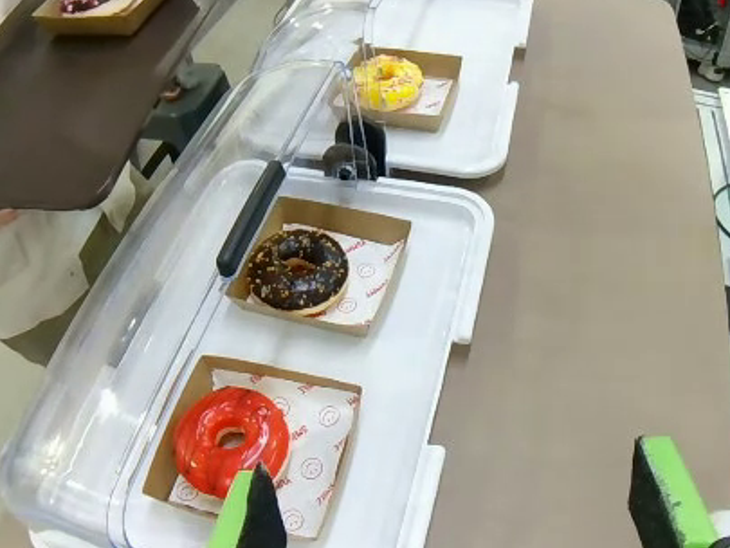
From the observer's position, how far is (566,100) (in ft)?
2.519

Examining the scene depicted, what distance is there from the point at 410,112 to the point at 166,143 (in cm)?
116.9

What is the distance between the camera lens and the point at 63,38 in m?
0.536

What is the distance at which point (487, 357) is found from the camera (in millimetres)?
545

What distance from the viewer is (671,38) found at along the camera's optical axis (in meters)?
0.867

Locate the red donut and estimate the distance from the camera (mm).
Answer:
(229,440), 476 mm

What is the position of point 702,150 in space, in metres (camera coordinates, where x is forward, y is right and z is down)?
(0.703, 0.403, -0.149)

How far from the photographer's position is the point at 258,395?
1.617 feet

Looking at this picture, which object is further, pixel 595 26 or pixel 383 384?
pixel 595 26

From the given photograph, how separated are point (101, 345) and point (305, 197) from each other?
0.320m

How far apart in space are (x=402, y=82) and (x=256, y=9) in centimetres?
215.6

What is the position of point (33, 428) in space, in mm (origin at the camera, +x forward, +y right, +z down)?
(343, -195, 89)

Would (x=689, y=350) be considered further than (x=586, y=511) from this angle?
Yes

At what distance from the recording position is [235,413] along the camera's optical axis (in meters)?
0.478

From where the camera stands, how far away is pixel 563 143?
71.5 cm

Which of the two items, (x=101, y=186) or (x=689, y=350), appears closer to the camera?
(x=101, y=186)

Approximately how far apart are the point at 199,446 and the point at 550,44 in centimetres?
70.6

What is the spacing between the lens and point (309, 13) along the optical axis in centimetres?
56.2
